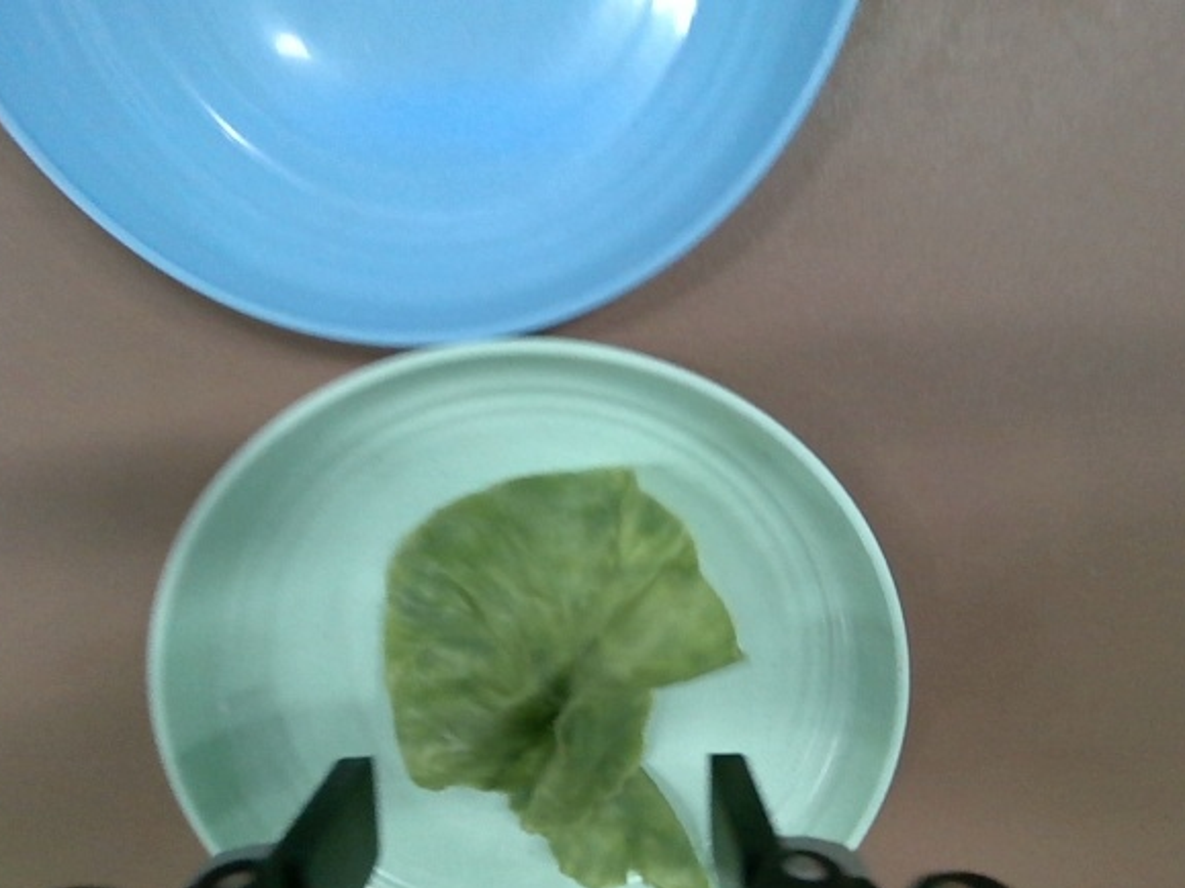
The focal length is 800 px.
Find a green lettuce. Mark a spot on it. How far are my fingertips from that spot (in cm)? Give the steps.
Where the fingertips would meet: at (544, 782), depth ≈ 16.4 cm
Green lettuce: at (553, 598), depth ≈ 20.5 cm
Forward = object depth - fingertip depth = 20.5 - 16.4 = 4.1 cm
Right of the fingertips ≈ 0.0 cm
Down from the fingertips ≈ -3.3 cm
Straight-line distance = √(forward² + right² + down²) = √(4.1² + 0.0² + (-3.3)²) = 5.3 cm
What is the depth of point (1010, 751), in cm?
24.5
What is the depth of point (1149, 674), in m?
0.237
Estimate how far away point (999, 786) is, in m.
0.249
